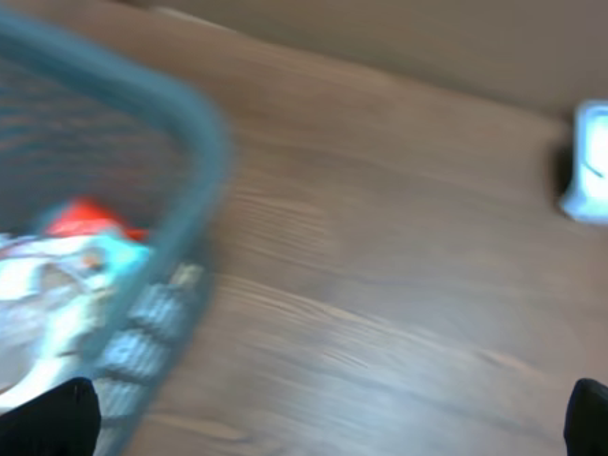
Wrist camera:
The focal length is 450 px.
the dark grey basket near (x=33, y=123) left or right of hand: Left.
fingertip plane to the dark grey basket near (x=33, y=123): 0.35 metres.
